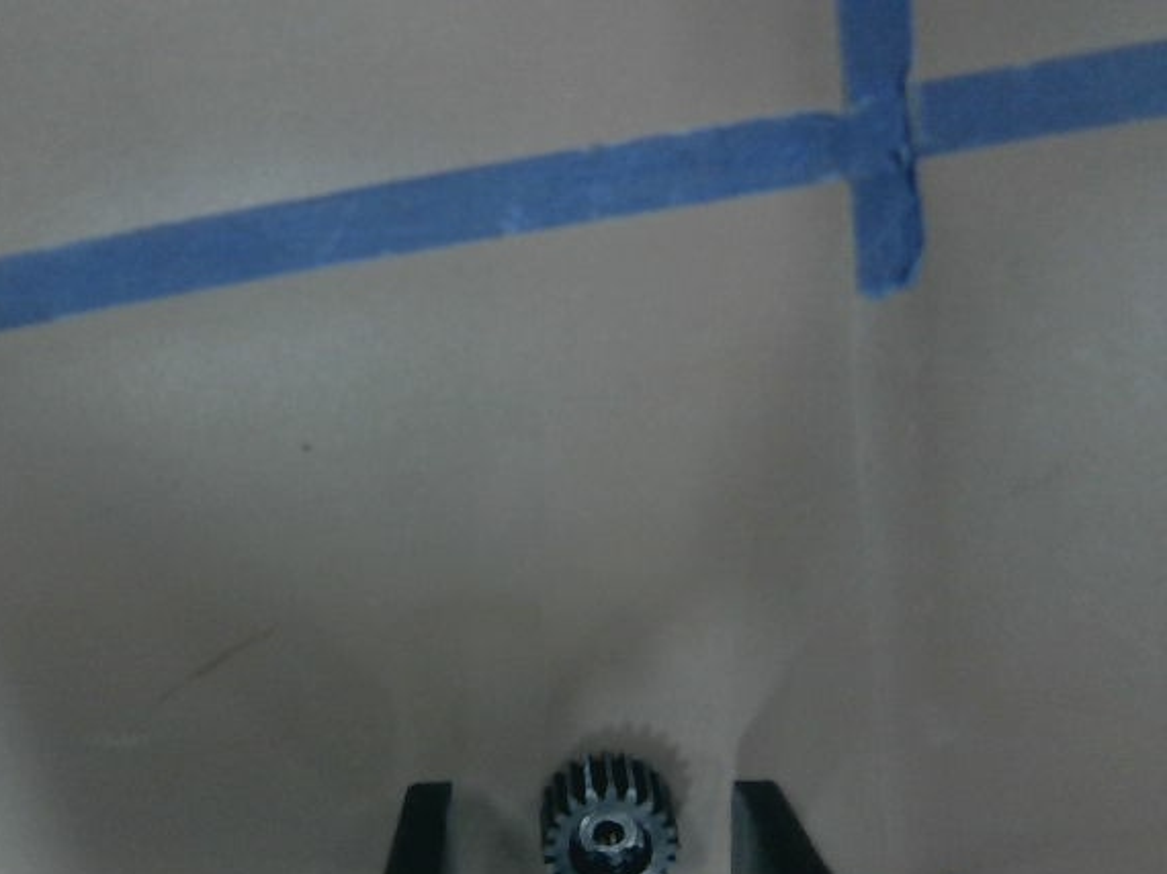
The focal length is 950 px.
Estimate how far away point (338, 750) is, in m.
0.157
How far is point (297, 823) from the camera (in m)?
0.161
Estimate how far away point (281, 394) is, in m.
0.142
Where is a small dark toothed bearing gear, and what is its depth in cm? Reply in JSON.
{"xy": [609, 813], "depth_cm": 15.2}
